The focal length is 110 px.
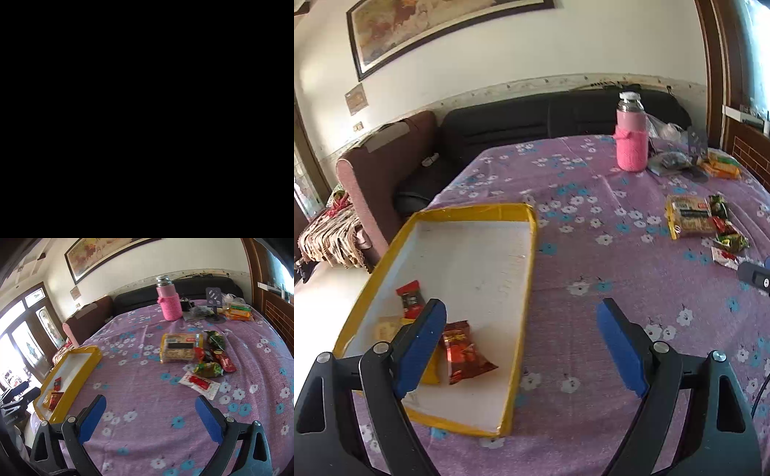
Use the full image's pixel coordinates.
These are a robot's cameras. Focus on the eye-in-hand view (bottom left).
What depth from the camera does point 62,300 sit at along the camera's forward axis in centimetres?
193.0

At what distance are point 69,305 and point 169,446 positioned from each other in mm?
3242

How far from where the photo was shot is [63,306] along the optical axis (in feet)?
6.812

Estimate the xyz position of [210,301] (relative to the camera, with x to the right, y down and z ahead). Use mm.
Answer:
(215, -223, 312)

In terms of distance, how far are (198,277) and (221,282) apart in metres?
0.322

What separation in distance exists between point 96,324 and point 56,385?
4.615 feet

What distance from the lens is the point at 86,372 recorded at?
1.009ft

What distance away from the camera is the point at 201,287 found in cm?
103.7

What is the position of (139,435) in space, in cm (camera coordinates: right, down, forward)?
(-1.6, 11.8, 15.8)

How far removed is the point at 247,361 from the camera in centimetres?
18.0

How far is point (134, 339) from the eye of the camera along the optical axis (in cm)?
38.9

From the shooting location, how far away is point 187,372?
8.89 inches

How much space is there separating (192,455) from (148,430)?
0.082 meters

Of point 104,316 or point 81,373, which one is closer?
point 81,373

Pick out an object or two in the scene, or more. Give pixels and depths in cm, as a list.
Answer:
- dark stand [214,297]: 29.8 cm
- yellow biscuit pack [181,348]: 24.5 cm
- white-red sachet [199,383]: 19.6 cm
- pink-sleeved bottle [170,302]: 36.7 cm
- red bar [225,360]: 20.0 cm

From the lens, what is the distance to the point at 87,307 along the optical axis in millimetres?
1282

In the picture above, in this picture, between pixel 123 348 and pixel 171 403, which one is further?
pixel 123 348

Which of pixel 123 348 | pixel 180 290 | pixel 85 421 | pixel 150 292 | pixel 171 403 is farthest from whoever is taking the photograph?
pixel 150 292
